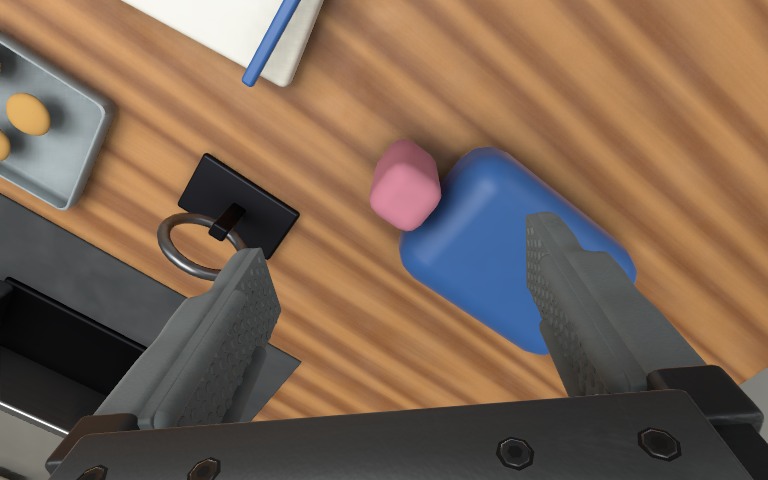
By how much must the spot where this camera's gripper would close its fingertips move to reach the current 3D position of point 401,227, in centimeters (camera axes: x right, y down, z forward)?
(1.0, -1.9, 18.9)

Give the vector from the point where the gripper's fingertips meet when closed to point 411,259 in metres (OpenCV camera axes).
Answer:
(0.021, 0.008, 0.229)

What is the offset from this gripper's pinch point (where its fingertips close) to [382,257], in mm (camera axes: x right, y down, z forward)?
(-5, 10, 313)

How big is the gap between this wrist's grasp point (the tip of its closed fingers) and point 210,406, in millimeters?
73

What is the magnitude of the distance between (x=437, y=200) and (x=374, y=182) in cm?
5.4

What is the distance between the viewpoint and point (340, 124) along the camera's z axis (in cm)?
40.3

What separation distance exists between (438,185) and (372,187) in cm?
5.2

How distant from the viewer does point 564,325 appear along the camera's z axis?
0.367 ft

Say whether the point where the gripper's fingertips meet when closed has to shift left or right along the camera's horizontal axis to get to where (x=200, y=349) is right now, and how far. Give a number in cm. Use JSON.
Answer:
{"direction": "left", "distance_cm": 4.9}

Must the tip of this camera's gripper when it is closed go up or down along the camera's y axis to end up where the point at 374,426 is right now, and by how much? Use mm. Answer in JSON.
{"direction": "down", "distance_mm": 18}

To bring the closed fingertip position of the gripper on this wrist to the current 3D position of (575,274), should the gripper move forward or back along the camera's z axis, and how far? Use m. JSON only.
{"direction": "back", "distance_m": 0.046}

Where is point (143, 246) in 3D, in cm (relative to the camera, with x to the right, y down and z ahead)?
(-26.6, 0.7, 47.5)

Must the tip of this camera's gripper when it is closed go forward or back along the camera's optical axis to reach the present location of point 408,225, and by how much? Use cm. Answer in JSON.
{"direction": "forward", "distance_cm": 18.6}

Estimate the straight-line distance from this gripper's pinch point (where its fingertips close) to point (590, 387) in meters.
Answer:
0.075

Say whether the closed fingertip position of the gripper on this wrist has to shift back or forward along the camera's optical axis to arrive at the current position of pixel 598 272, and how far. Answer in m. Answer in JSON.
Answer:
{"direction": "back", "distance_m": 0.049}

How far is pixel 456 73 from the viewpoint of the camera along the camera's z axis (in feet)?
1.239

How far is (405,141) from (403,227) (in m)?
0.089

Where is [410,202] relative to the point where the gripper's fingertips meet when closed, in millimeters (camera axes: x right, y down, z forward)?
(16, -38, 175)

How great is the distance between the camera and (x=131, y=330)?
52.6 cm

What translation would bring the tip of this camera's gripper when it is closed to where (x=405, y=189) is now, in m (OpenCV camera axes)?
(0.012, -0.047, 0.170)
